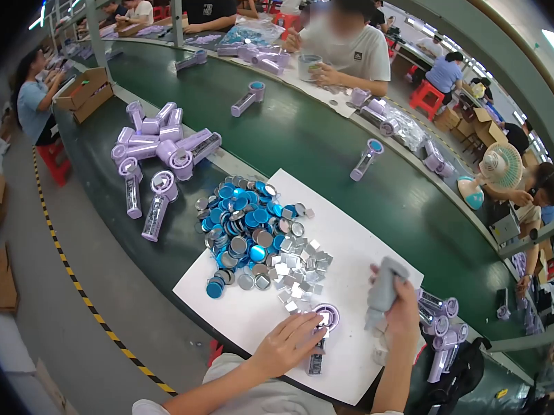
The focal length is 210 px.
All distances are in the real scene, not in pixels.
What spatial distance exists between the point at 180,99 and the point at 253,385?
3.336 feet

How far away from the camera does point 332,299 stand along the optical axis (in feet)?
1.318

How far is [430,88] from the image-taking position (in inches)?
74.68

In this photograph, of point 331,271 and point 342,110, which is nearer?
point 331,271

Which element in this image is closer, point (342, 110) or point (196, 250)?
point (196, 250)

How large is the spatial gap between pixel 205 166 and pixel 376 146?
0.480 meters

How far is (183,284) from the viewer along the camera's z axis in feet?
1.237

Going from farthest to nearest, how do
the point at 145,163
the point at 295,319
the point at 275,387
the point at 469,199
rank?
the point at 469,199 → the point at 145,163 → the point at 275,387 → the point at 295,319

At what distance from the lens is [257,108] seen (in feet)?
2.122

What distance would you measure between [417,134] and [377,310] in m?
0.703

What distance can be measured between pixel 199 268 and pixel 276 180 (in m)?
0.264

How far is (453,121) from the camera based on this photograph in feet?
6.048

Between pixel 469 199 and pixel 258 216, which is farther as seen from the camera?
pixel 469 199

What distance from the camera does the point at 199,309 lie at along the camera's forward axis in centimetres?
35.9

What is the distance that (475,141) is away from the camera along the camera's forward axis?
1821mm

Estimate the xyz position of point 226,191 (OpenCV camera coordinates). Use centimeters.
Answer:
(-10.7, -3.4, 44.5)

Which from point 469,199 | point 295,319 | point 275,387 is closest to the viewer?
point 295,319

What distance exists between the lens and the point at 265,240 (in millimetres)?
421

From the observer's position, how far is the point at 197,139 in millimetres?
488

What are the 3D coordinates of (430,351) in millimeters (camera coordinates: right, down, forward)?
(403, 383, 351)

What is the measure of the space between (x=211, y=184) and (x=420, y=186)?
66.4 cm

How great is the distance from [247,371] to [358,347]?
0.245 m

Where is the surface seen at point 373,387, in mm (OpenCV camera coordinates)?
(211, 401, 307)
